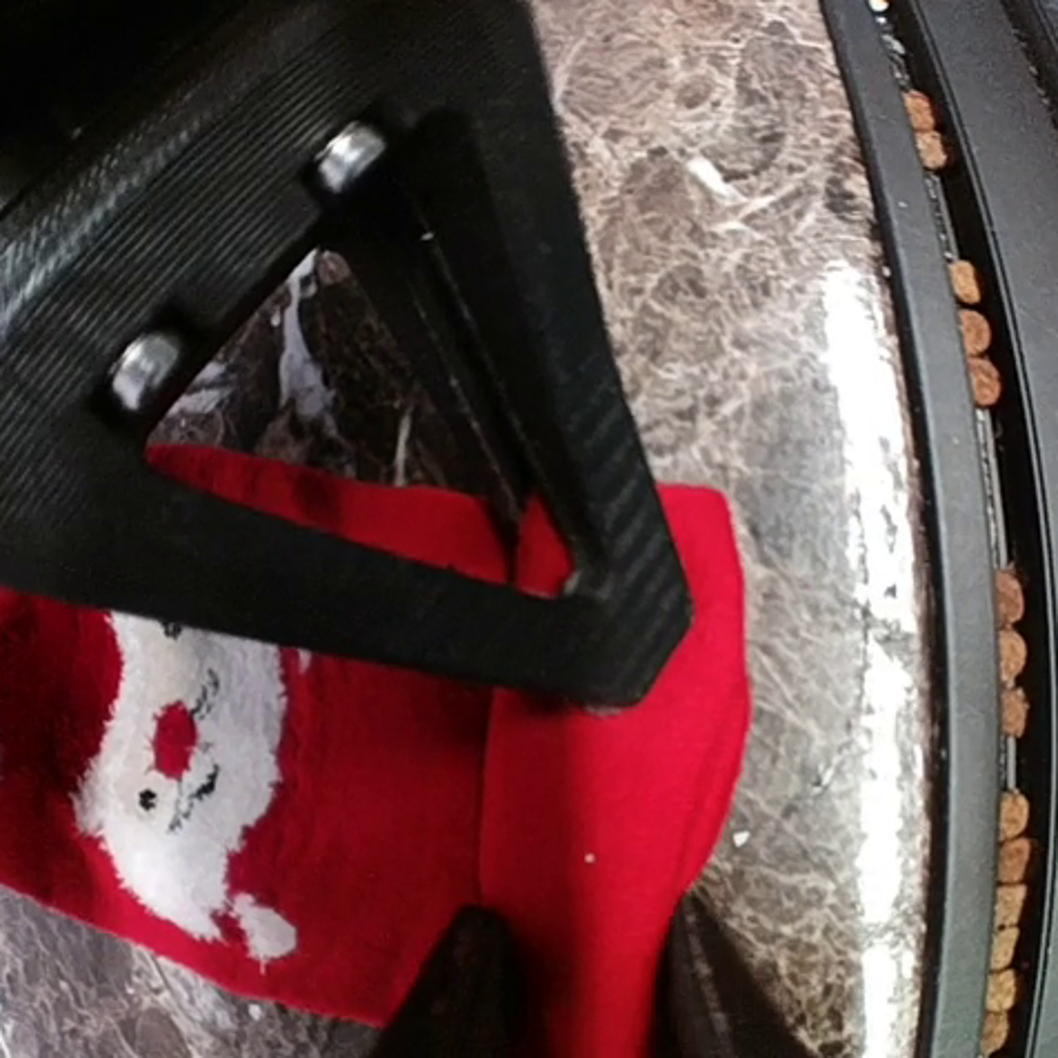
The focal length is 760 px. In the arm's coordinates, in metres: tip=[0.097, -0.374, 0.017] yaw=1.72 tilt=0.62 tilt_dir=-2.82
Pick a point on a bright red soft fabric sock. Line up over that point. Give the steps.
Bright red soft fabric sock: at (281, 819)
Spot straight below the gripper: (582, 925)
Error right in the image: about -0.046 m
Error up in the image: about 0.011 m
Image right, in the arm's axes = (cos(yaw), sin(yaw)) = (cos(1.72), sin(1.72)) = (-0.149, 0.989)
Image up, in the arm's axes = (-sin(yaw), cos(yaw)) = (-0.989, -0.149)
Move = error right * image right + error up * image up = -0.046 * (-0.149, 0.989) + 0.011 * (-0.989, -0.149) = (-0.004, -0.047) m
New position = tip + move = (0.097, -0.374) + (-0.004, -0.047) = (0.093, -0.421) m
Distance to move = sqrt((-0.004)^2 + (-0.047)^2) = 0.047 m
Lined up already (within 0.02 m)? 0.047 >= 0.02, so no
